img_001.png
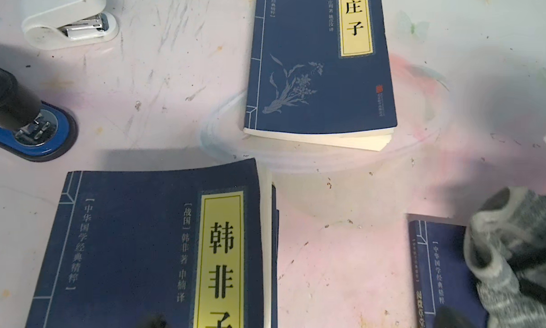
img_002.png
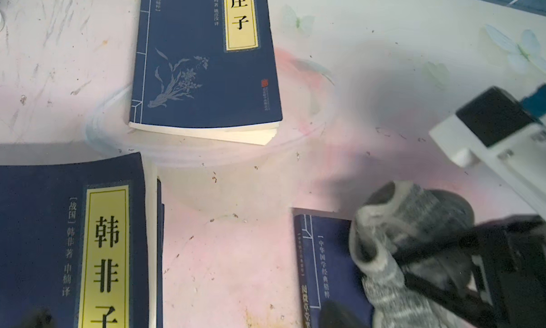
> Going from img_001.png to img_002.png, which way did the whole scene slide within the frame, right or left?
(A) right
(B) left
(B)
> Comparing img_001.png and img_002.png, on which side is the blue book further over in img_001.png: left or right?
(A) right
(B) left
(A)
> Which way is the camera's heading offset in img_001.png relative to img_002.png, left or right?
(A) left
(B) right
(A)
